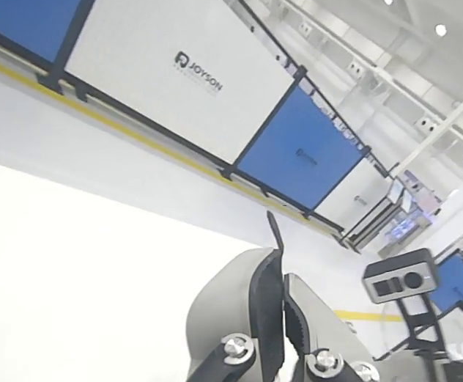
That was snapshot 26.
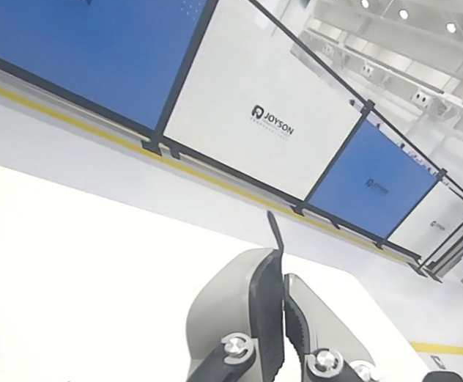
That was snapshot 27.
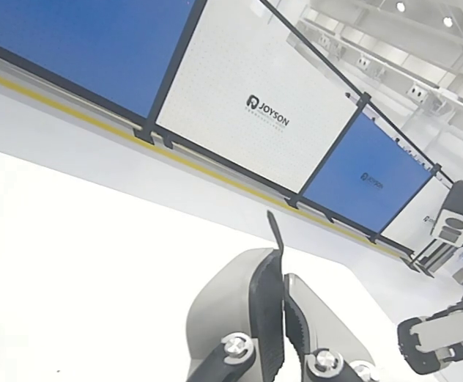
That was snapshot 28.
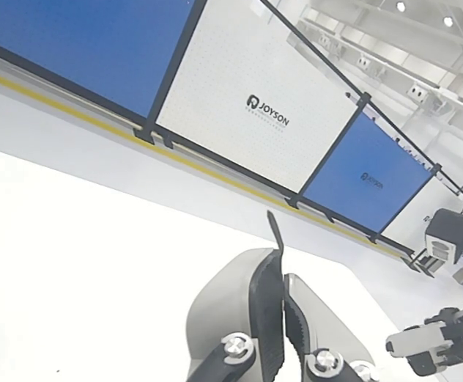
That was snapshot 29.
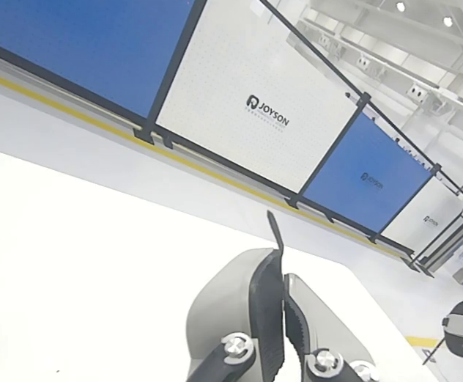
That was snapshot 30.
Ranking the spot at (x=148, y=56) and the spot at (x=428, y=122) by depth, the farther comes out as the spot at (x=428, y=122).
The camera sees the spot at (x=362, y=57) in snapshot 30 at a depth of 578 cm.
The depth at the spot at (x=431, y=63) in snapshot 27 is 554 cm.
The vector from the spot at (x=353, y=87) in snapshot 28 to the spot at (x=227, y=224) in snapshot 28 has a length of 132 cm.
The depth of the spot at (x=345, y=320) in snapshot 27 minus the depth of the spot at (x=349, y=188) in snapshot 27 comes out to -213 cm.
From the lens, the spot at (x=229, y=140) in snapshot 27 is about 234 cm away.
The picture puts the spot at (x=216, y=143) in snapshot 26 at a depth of 258 cm.
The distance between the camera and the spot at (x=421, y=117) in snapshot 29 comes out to 505 cm.
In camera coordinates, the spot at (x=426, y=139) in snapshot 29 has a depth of 487 cm.
